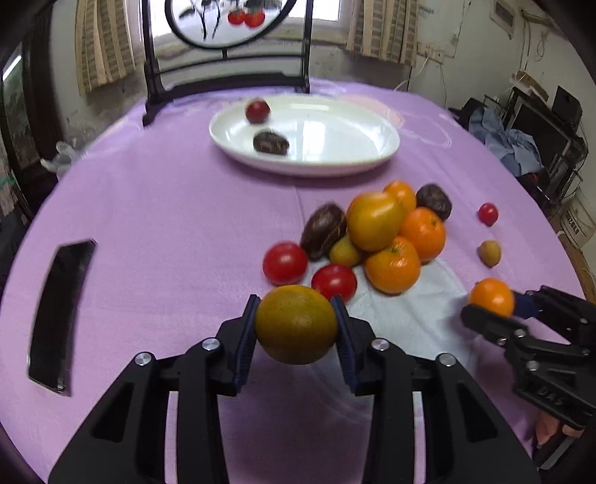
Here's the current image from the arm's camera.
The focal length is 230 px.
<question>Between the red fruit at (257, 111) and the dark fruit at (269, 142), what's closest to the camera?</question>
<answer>The dark fruit.</answer>
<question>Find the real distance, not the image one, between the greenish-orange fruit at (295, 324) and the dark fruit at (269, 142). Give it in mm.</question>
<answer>~208 millimetres.</answer>
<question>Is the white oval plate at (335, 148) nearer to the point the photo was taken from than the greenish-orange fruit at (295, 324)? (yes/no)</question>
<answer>No.</answer>
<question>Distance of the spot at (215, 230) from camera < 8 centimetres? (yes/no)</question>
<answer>No.</answer>
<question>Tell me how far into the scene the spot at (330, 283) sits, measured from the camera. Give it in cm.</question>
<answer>~14.1 centimetres.</answer>
